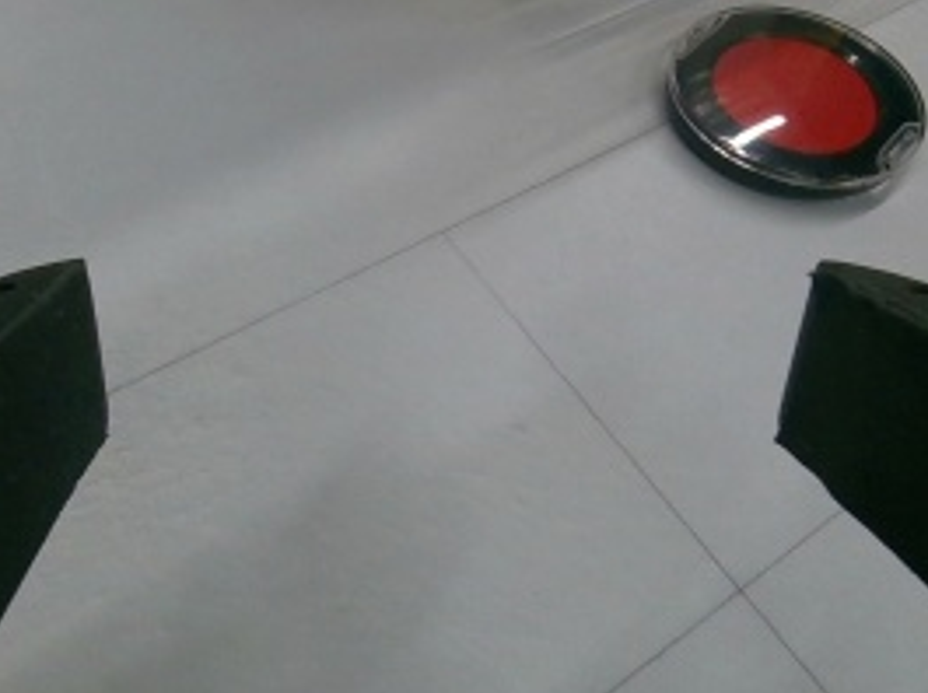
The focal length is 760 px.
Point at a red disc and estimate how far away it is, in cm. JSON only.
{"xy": [796, 92], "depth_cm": 18.6}
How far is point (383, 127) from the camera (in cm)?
18.4
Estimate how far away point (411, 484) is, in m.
0.139
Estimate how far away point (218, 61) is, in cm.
19.4
